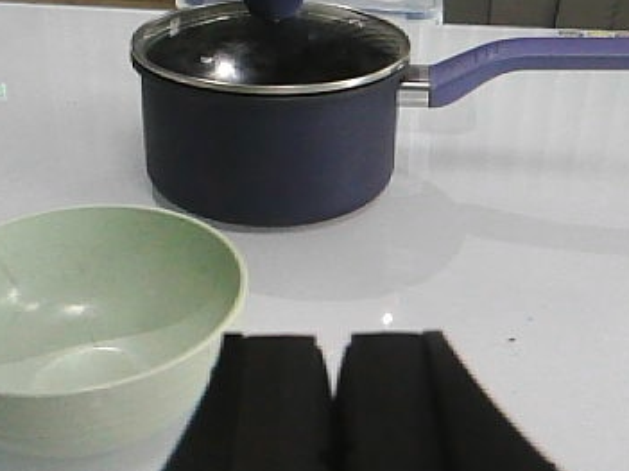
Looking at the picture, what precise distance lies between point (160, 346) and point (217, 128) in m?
0.131

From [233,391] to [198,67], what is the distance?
416mm

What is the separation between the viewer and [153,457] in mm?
370

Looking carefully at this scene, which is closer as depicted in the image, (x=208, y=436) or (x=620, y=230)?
(x=208, y=436)

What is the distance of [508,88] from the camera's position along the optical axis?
2.434ft

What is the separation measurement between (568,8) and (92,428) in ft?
4.725

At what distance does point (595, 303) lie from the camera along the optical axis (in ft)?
1.547

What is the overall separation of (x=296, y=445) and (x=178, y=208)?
46.2cm

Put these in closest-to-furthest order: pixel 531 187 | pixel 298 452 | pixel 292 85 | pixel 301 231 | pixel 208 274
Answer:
pixel 298 452 → pixel 208 274 → pixel 292 85 → pixel 301 231 → pixel 531 187

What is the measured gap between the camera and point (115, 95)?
0.700 m

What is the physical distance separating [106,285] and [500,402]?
0.196 m

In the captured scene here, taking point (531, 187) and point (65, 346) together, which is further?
point (531, 187)

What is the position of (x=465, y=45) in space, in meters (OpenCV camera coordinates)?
(0.145, -0.183, 0.838)

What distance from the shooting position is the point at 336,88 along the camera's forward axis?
48.7cm

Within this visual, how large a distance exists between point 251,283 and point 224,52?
13.9 cm

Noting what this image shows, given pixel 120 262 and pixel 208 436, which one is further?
pixel 120 262

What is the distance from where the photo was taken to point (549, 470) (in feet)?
0.288

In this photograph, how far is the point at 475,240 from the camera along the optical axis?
1.714ft

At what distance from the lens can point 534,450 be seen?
91mm

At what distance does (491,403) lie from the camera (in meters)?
0.099

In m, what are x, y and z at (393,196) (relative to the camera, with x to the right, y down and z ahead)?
(0.051, -0.025, 0.568)

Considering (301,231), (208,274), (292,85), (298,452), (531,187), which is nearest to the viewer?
(298,452)

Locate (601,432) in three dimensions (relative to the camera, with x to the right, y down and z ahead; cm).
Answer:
(12.2, 8.3, 38.7)
